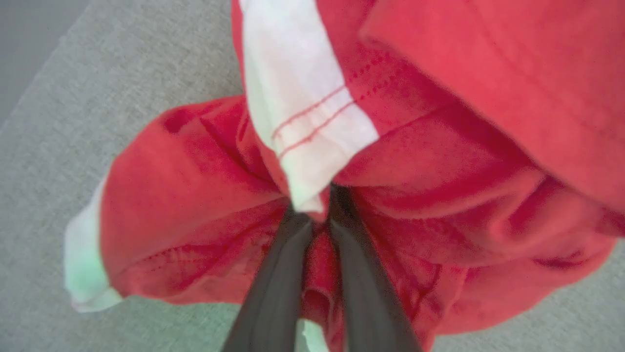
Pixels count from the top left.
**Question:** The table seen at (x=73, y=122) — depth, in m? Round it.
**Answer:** 0.10 metres

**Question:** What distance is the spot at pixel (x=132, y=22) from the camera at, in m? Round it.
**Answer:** 0.10 metres

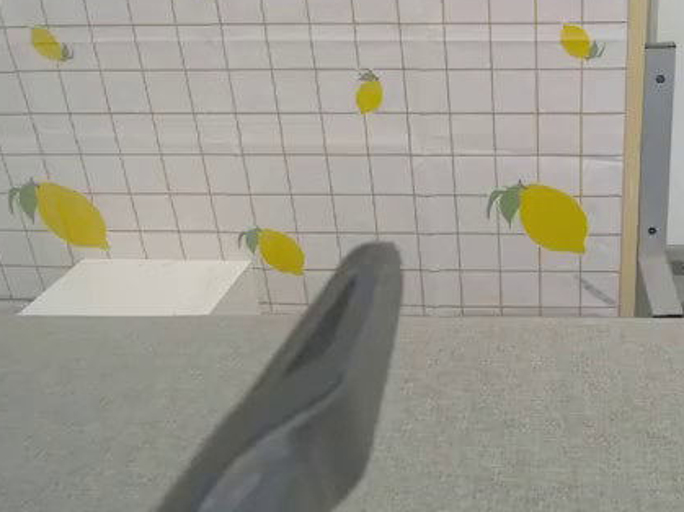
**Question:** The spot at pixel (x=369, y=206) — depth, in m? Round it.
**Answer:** 0.97 metres

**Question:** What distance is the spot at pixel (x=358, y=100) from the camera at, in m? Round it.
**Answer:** 0.92 metres

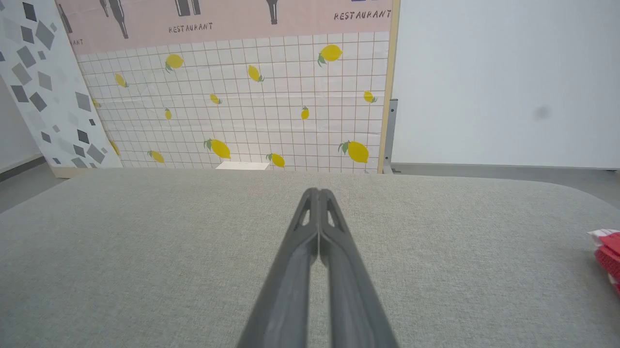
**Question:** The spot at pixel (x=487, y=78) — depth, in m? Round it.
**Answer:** 0.88 metres

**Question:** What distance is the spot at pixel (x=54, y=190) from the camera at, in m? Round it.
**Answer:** 0.47 metres

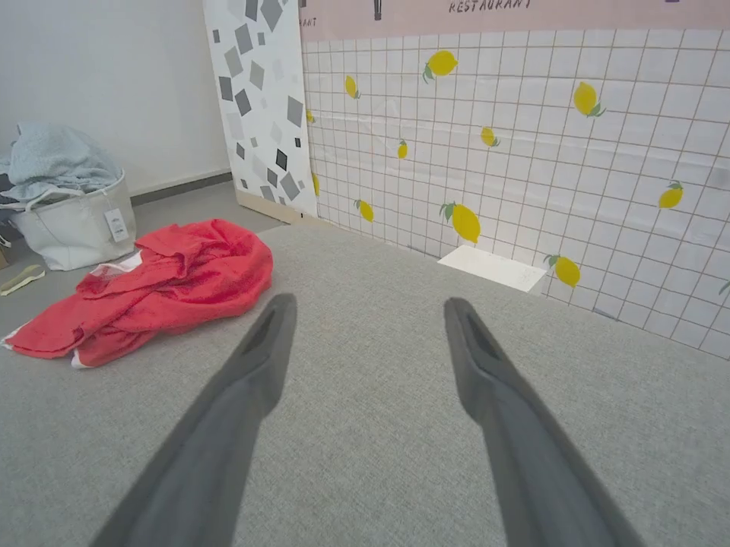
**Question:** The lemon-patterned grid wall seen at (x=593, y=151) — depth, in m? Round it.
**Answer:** 0.72 metres

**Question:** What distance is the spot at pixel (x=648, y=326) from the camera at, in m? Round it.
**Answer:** 0.76 metres

